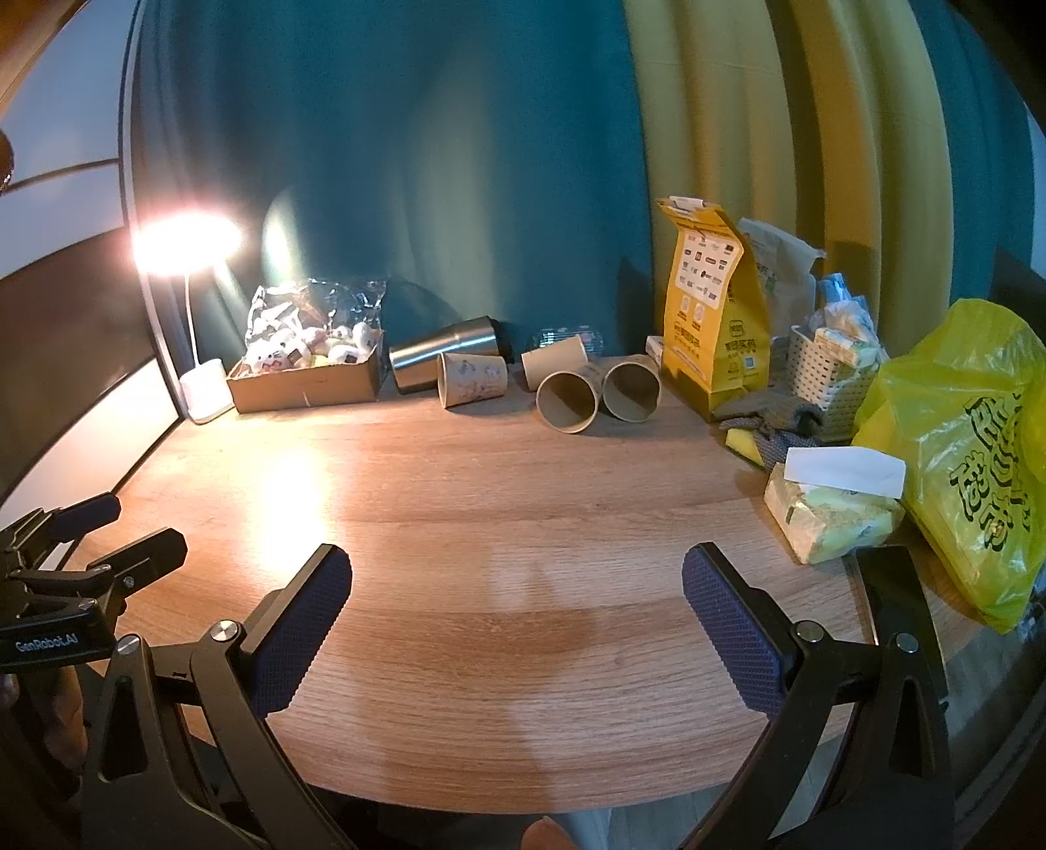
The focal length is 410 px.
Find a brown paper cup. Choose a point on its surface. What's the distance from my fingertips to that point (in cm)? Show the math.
Where the fingertips would meet: pixel (520, 541), depth ≈ 12.9 cm
Brown paper cup: pixel (466, 379), depth ≈ 50.3 cm
Ahead = object depth - fingertip depth = 50.3 - 12.9 = 37.4 cm
Right of the fingertips ≈ -6.5 cm
Down from the fingertips ≈ -10.0 cm
Distance = √(ahead² + right² + down²) = √(37.4² + (-6.5)² + (-10.0)²) = 39.3 cm
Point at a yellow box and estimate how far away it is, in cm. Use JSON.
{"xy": [717, 325], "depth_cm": 39.8}
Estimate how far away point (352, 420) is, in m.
0.521
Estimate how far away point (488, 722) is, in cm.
20.2
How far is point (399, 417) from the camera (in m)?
0.519
